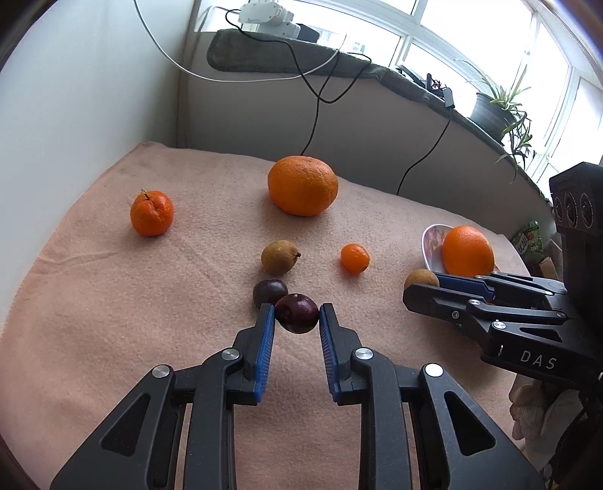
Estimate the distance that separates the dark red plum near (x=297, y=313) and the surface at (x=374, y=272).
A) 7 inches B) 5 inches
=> B
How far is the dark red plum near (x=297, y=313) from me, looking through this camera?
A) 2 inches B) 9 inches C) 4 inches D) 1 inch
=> C
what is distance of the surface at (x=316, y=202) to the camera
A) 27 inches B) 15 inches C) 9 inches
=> C
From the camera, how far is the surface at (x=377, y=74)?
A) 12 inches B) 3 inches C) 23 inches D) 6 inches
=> A
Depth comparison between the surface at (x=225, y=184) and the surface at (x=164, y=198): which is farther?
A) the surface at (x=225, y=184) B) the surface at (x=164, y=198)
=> A
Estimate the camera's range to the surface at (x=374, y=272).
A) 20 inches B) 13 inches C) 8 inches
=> C
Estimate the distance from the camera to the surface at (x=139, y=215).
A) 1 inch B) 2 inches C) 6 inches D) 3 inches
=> C
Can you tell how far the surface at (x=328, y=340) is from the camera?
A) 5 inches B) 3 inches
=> B
